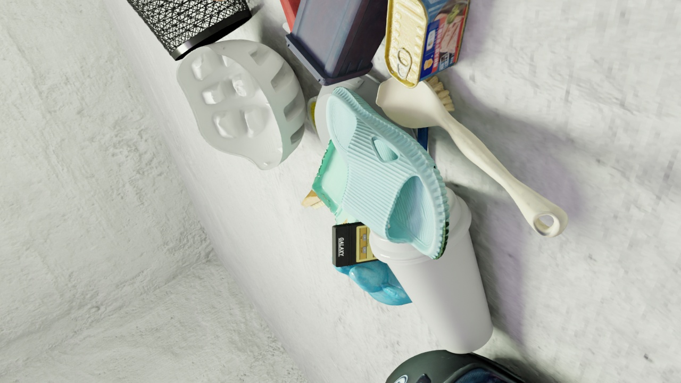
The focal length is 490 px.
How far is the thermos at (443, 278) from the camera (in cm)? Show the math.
Edge pixels: (447, 188), (465, 353)
Actual size across the view ≈ 22.1 cm
Size in the image = sqrt((465 - 447)^2 + (353 - 188)^2) = 166 px
Depth = focal length * actual size / size in the image = 490 * 22.1 / 166 = 65.2 cm
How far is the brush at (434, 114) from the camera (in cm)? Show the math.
Edge pixels: (383, 81), (567, 223)
Actual size across the view ≈ 22.7 cm
Size in the image = sqrt((567 - 383)^2 + (223 - 81)^2) = 232 px
Depth = focal length * actual size / size in the image = 490 * 22.7 / 232 = 47.9 cm
